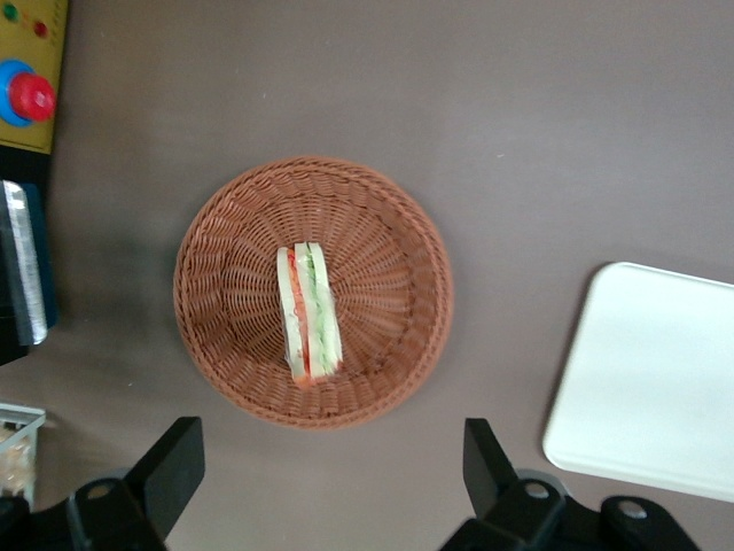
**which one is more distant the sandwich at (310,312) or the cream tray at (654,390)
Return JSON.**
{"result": "cream tray"}

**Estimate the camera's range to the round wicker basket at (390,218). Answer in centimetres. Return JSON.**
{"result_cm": 47.6}

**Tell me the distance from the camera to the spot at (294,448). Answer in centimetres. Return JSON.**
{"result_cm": 55.2}

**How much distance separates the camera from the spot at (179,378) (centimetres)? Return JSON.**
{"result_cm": 53.5}

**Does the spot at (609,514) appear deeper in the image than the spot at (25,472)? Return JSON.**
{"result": false}

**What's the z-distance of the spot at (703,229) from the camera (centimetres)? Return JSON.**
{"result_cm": 50.3}

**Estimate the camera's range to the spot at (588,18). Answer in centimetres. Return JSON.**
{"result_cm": 46.4}

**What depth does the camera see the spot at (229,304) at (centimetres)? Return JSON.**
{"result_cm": 51.0}

